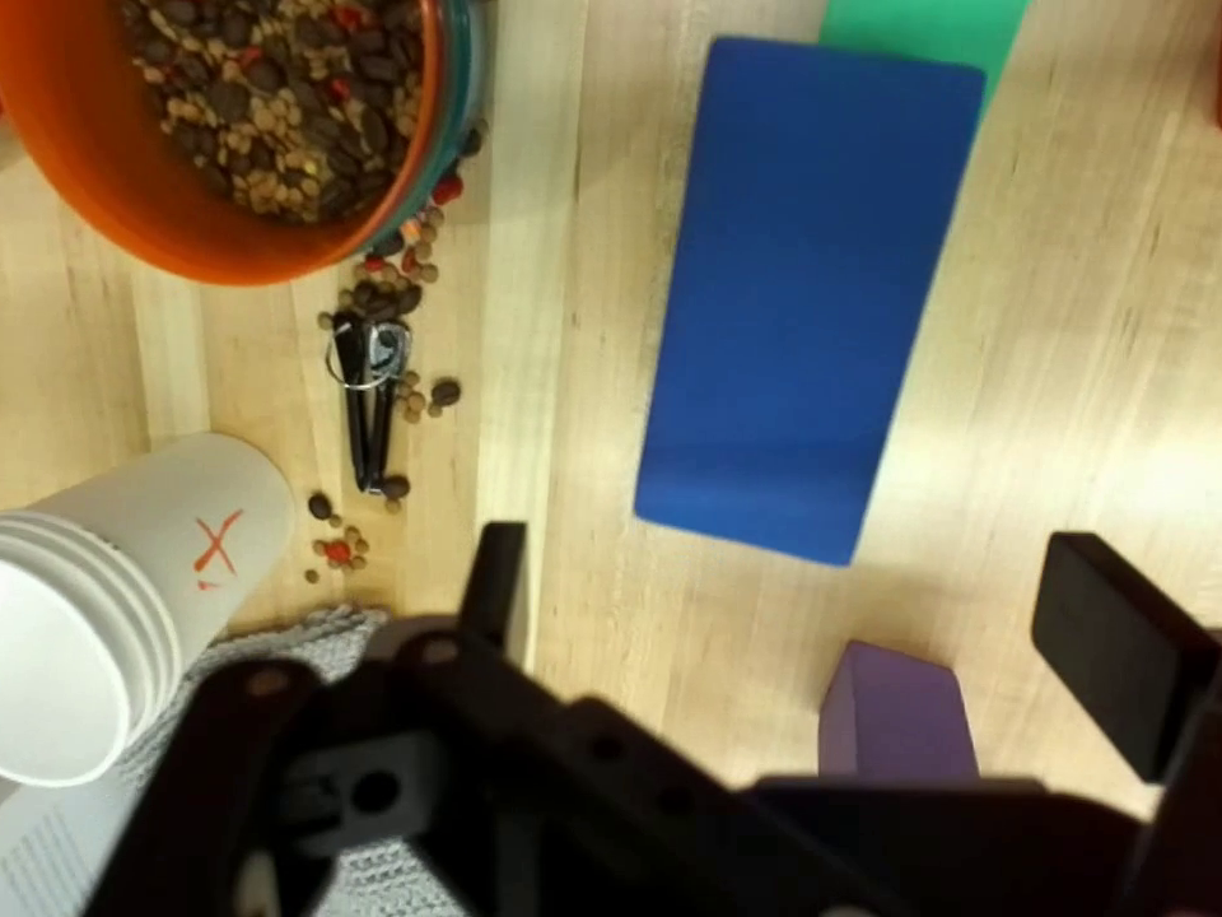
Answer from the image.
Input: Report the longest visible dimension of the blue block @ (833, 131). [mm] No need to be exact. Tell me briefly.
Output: Best guess, 73 millimeters.
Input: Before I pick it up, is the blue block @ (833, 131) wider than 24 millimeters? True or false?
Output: True.
